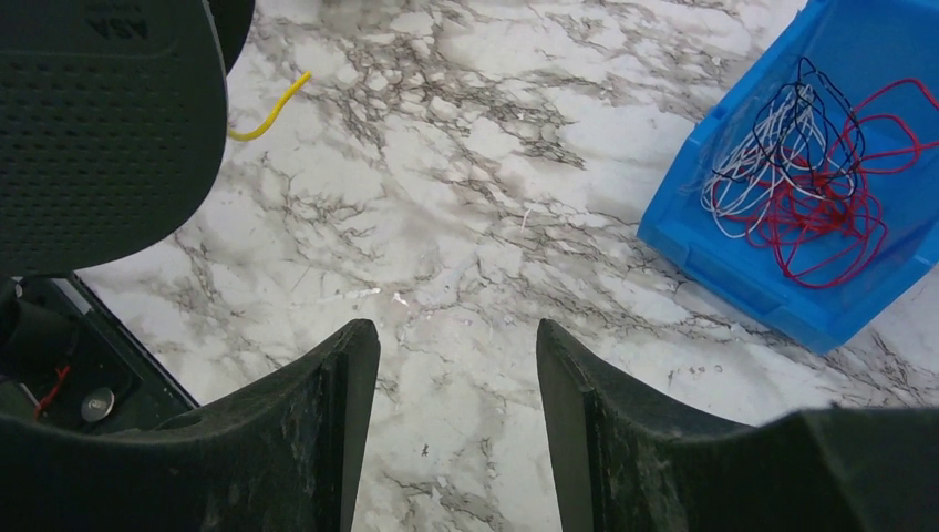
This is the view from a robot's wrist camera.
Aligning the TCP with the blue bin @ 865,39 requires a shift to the right.
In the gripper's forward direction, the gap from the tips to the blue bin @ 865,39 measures 29 centimetres.
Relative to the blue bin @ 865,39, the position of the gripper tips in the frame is lower.
